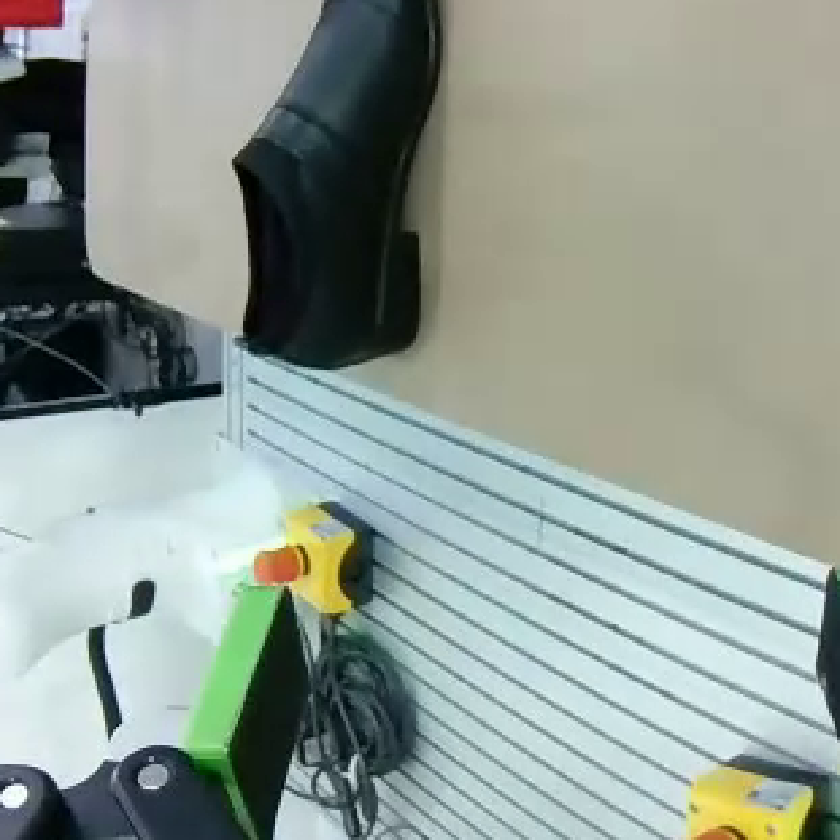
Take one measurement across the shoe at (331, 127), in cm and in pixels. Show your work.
True span: about 8.6 cm
Opposite edges: (263, 122), (419, 134)
Span in pixels = sqrt((419 - 263)^2 + (134 - 122)^2) = 156 px
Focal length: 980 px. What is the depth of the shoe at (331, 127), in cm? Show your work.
Depth = focal length * true span / span in pixels = 980 * 8.6 / 156 = 54.0 cm
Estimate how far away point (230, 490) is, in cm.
96.8
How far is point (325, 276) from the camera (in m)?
0.51
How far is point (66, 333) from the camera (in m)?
3.35
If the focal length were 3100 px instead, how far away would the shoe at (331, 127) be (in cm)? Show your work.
Depth = focal length * true span / span in pixels = 3100 * 8.6 / 156 = 170.9 cm
